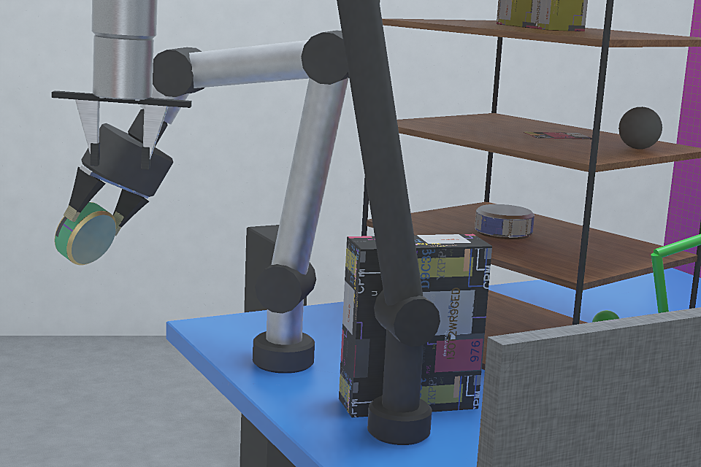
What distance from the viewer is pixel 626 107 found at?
14.025 feet

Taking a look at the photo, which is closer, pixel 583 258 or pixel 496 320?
pixel 583 258

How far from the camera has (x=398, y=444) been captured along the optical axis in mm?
1197

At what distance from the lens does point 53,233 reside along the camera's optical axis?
4.06m

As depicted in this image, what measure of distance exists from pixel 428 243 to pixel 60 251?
521 millimetres

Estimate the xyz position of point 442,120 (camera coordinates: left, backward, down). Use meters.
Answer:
(-0.141, -1.615, -0.174)

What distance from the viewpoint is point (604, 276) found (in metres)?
1.35

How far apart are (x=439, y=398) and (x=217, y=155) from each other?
2.90 meters

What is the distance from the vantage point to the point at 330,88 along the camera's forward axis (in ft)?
4.30

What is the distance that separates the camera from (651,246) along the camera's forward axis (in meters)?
1.52

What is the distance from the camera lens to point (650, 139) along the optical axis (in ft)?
4.58

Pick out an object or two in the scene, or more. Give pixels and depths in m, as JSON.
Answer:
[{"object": "box", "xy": [455, 340], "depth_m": 1.279}, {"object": "ball", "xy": [640, 128], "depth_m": 1.389}]

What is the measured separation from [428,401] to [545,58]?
10.162ft

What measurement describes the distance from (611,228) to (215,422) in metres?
1.91

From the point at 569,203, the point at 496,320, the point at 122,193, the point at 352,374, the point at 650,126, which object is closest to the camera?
the point at 352,374

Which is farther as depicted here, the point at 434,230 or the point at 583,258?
the point at 434,230

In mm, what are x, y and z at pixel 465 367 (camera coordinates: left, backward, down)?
(-141, -1292, 164)

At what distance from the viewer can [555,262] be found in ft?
4.61
